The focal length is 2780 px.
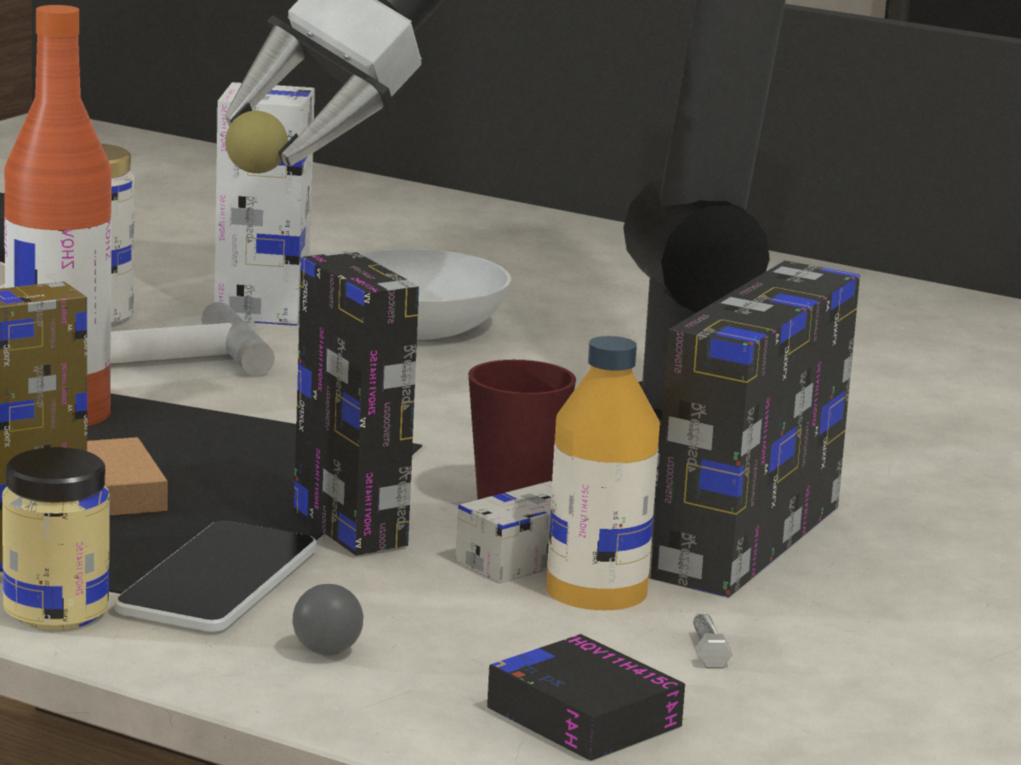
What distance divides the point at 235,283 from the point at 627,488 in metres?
0.636

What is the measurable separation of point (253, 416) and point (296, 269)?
0.776 ft

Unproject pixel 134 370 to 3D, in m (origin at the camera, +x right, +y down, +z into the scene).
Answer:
(-0.292, -0.010, 2.160)

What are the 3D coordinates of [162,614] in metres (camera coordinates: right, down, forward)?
(-0.213, 0.142, 1.700)

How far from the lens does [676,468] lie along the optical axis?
5.846 feet

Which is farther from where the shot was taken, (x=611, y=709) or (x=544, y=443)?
(x=544, y=443)

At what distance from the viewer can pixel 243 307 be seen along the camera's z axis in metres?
2.284

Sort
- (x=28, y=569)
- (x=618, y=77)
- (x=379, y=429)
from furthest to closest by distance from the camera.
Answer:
1. (x=618, y=77)
2. (x=379, y=429)
3. (x=28, y=569)

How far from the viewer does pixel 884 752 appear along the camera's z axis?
1.587 m

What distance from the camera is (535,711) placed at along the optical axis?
5.197 ft

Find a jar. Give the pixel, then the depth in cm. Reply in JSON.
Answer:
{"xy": [55, 538], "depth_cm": 166.4}

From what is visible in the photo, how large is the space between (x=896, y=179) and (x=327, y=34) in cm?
75.9

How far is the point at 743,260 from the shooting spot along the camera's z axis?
1.977 m

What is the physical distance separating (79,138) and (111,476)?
0.258 m

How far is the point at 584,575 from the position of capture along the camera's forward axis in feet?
5.756

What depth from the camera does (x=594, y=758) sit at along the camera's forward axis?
1.558 m

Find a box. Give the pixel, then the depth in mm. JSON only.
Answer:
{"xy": [585, 696], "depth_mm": 1571}

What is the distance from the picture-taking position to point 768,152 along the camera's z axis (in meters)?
2.550
